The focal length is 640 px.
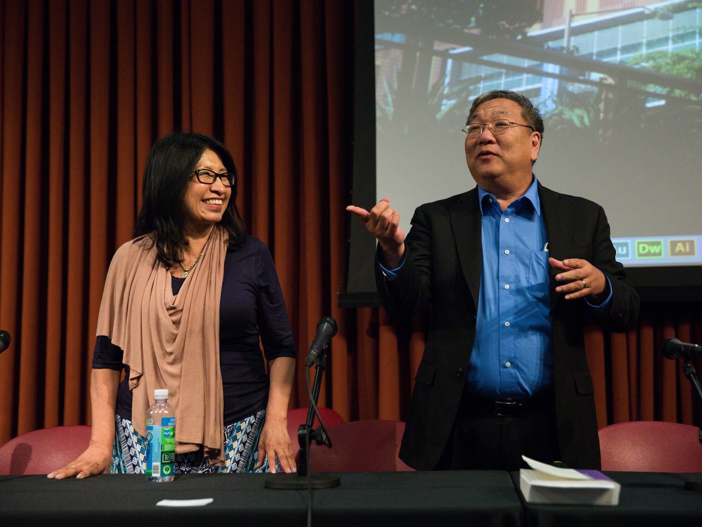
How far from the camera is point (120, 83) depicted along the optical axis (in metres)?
3.41

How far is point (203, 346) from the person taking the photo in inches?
75.1

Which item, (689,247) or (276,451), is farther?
(689,247)

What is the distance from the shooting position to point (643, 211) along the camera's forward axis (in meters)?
2.87

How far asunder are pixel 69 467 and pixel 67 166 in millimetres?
2368

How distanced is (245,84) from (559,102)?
1611 millimetres

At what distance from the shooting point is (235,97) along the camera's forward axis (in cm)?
332

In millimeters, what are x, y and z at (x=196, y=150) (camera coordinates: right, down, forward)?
(-508, -372, 2093)

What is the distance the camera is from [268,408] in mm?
1940

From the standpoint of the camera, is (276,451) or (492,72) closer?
(276,451)

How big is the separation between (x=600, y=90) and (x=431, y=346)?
1755 millimetres

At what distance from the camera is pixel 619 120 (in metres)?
2.92

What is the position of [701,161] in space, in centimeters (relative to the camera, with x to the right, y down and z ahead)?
(157, -45, 285)

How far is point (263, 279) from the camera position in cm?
207

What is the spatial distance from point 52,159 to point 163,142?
5.27ft

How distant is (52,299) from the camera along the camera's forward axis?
10.9 ft

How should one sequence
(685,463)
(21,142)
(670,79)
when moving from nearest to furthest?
(685,463) < (670,79) < (21,142)

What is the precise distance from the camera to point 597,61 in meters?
2.96

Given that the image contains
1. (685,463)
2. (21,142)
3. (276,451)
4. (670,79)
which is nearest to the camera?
(276,451)

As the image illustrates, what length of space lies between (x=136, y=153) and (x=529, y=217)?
2276 mm

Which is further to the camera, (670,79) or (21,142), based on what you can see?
(21,142)

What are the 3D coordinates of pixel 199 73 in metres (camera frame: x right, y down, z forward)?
(-0.79, -0.99, 3.33)

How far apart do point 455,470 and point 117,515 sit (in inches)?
28.1
